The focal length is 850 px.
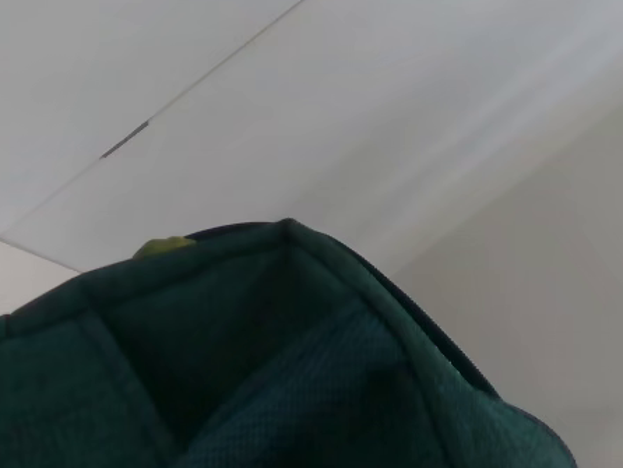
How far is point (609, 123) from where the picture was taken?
1638mm

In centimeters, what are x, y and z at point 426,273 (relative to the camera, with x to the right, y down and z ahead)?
(22.0, 7.5, 164.8)

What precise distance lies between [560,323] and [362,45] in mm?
1034

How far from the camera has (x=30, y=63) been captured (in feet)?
1.576

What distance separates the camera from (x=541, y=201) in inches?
64.51

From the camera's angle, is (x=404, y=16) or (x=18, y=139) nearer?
(x=18, y=139)

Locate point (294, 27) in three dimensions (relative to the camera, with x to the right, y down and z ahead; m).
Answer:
(-0.013, -0.154, 0.628)

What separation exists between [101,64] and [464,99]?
1.917 feet

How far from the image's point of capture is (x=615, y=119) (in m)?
1.638

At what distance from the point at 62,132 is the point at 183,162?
153 mm

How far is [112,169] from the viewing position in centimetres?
63.5

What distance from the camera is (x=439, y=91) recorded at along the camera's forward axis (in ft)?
3.077

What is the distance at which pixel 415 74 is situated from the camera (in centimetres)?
85.5

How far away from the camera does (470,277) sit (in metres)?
1.639

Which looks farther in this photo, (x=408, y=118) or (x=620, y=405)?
(x=620, y=405)

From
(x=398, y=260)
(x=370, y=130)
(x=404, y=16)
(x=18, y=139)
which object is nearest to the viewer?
(x=18, y=139)

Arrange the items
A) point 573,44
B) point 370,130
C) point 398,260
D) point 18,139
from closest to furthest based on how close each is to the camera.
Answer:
point 18,139 < point 370,130 < point 573,44 < point 398,260

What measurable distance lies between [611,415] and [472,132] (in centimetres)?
71.3

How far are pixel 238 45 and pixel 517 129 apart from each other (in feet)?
2.555

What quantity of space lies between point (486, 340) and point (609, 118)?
478 mm

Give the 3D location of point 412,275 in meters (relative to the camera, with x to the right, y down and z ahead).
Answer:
(0.194, 0.080, 1.650)

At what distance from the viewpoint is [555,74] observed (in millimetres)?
1170
